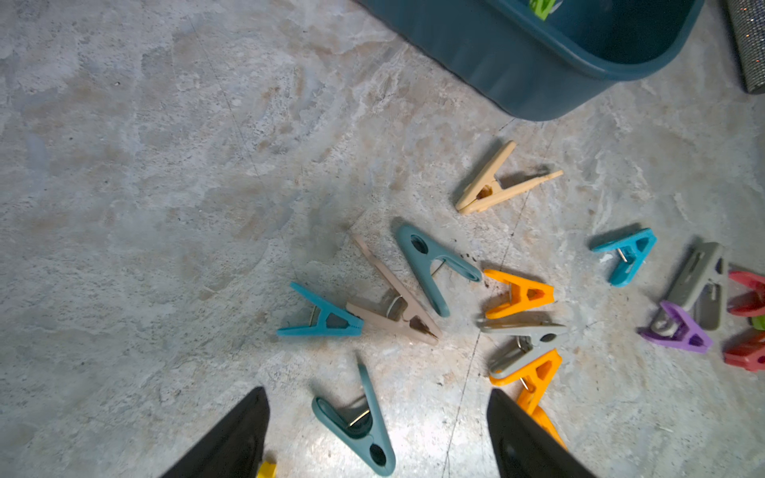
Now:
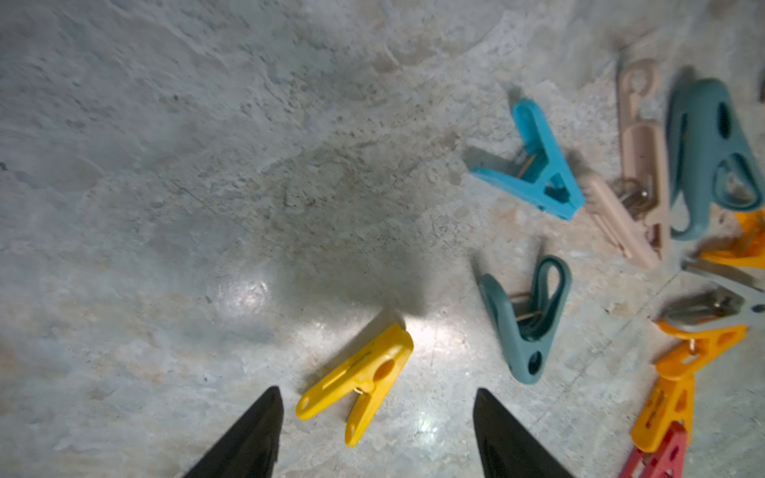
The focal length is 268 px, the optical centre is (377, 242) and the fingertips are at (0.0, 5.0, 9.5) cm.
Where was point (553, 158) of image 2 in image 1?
[321, 305]
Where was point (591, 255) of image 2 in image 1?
[400, 347]
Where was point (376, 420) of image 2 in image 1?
out of view
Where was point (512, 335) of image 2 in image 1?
[347, 440]
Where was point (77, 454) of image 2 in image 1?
out of view
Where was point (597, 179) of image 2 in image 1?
[350, 305]
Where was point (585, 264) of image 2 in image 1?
[399, 355]
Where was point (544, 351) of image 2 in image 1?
[381, 442]
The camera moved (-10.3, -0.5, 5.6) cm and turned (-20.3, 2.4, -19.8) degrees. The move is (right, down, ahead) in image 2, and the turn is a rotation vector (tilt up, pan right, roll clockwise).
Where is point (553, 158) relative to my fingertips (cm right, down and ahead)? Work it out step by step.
Match in image 1: (321, 305)
Lens distortion: small
Without the rotation = (321, 305) rotated by (20.3, -2.4, 19.8) degrees = (308, 186)
Parallax in x = 308 - 553 = -245 px
Pixels from centre = 308 - 377 = -69 px
Depth = (focal length · move right - pixels from centre · move ahead) / parallax = (268 · (-10.3) - (-69) · 5.6) / (-245) = (-2760.4 - (-386.4)) / (-245) = -2374 / (-245) = 9.7 cm
Right of the camera ≈ 6.3 cm
Down from the camera ≈ -2.8 cm
From the fingertips = (right, down, depth) - fingertips = (6.3, -2.8, 9.7) - (0.0, 5.0, 9.5) = (6.3, -7.8, 0.2) cm
If I closed now, would that point be between the fingertips? no
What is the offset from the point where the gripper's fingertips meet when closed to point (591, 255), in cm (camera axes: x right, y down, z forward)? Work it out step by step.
Match in image 1: (400, 347)
Lens distortion: small
Without the rotation = (400, 347) rotated by (20.3, -2.4, 19.8) degrees = (369, 248)
Parallax in x = 369 - 591 = -222 px
Pixels from centre = 369 - 377 = -8 px
Depth = (focal length · move right - pixels from centre · move ahead) / parallax = (268 · (-10.3) - (-8) · 5.6) / (-222) = (-2760.4 - (-44.8)) / (-222) = -2715.6 / (-222) = 12.2 cm
Right of the camera = (x - centre x) · depth / focal length = (591 - 377) · 12.2 / 268 = 9.7 cm
Down from the camera = (y - centre y) · depth / focal length = (255 - 242) · 12.2 / 268 = 0.6 cm
From the fingertips = (right, down, depth) - fingertips = (9.7, 0.6, 12.2) - (0.0, 5.0, 9.5) = (9.7, -4.4, 2.7) cm
If I closed now, would that point be between the fingertips? no
